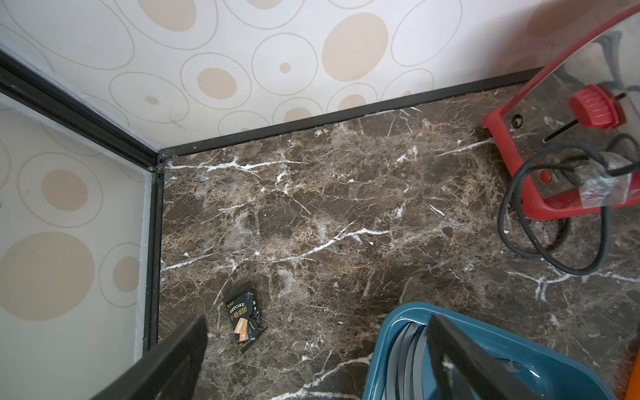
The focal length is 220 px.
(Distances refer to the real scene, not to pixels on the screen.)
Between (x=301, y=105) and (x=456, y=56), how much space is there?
287mm

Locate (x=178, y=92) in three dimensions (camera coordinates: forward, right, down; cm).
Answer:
(35.9, -22.3, -16.2)

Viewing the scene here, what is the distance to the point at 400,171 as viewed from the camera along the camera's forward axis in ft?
1.273

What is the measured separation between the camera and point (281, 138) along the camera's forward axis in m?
0.428

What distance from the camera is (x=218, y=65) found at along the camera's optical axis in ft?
1.087

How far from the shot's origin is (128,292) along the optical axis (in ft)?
1.290

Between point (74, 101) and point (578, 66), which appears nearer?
point (578, 66)

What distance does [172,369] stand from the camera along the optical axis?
0.073 metres

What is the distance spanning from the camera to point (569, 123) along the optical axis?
265 millimetres

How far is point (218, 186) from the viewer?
413 millimetres

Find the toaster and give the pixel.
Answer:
(593, 107)

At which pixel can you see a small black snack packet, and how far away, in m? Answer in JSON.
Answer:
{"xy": [244, 320], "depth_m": 0.326}

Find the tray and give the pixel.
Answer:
[391, 332]

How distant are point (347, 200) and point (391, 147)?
0.399 feet

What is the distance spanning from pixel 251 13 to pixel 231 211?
274 mm

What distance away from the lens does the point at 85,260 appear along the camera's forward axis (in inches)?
13.24

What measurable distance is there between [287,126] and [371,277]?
0.310 meters

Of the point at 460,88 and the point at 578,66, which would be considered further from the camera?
the point at 460,88

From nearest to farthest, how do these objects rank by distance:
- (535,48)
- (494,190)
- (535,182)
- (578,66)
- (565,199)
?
1. (578,66)
2. (565,199)
3. (535,182)
4. (494,190)
5. (535,48)

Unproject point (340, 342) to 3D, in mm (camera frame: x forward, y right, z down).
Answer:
(325, 34, 194)
